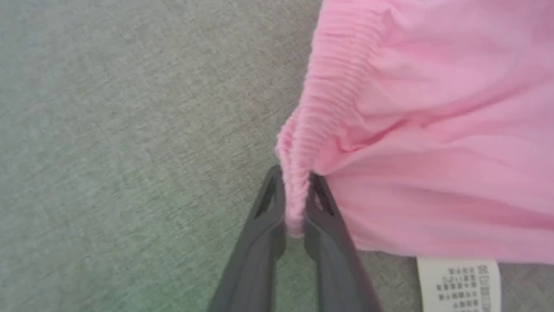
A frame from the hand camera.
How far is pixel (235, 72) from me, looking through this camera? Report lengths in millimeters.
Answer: 112 millimeters.
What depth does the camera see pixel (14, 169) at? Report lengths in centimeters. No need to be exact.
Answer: 10 centimeters.
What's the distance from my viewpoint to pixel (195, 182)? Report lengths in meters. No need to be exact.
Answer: 0.10 meters.
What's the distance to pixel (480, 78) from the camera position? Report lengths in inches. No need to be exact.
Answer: 4 inches.
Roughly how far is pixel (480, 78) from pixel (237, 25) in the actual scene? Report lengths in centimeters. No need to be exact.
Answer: 10 centimeters.
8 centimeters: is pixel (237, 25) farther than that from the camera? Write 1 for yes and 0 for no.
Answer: 1
